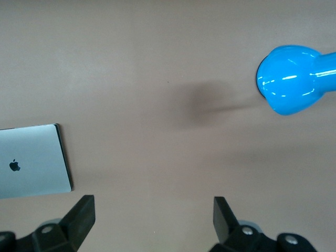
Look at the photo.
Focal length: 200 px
Which way is the lamp at (288,78), left or right of the gripper jaws?
(1) right
(2) left
(1)

How far up or down in the gripper frame must the TCP shift to be aligned with the lamp at (288,78)?
(1) 11.6 cm up
(2) 11.6 cm down
(1)

If we only count the gripper's forward direction, how far is the lamp at (288,78) from the fingertips?
(1) 9.9 cm
(2) 16.7 cm
(3) 5.9 cm
(2)

